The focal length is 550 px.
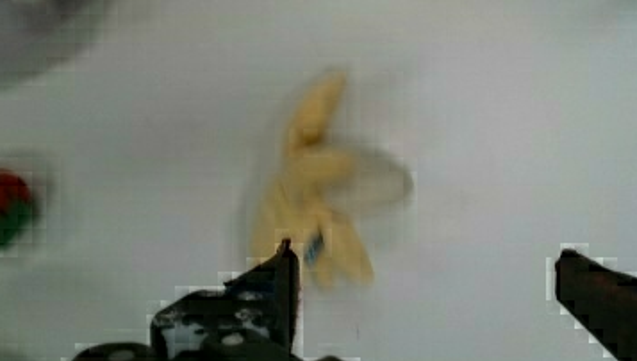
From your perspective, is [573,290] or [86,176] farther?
[86,176]

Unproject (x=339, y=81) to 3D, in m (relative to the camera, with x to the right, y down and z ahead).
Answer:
(0.013, -0.060, 0.332)

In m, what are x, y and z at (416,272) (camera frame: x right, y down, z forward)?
(0.057, 0.053, 0.319)

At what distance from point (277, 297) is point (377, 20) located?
0.249 metres

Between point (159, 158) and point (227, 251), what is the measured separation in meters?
0.070

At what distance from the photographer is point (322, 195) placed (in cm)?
32.5

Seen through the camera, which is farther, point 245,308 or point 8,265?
point 8,265

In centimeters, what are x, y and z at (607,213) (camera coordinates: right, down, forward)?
(16.6, 1.9, 31.8)

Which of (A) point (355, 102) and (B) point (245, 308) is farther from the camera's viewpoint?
(A) point (355, 102)

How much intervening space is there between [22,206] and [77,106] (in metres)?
0.068

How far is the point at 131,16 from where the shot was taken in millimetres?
342

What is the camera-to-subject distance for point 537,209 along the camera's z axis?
320mm

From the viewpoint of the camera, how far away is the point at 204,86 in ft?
1.104

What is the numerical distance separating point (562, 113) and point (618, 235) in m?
0.076

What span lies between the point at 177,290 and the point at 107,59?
0.148 m

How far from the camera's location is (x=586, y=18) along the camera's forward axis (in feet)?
1.077

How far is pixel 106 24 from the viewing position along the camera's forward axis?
13.50 inches

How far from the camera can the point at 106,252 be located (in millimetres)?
330

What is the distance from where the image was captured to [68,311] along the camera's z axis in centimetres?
32.8

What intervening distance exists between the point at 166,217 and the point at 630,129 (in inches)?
10.94

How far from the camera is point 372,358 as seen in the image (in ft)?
1.033
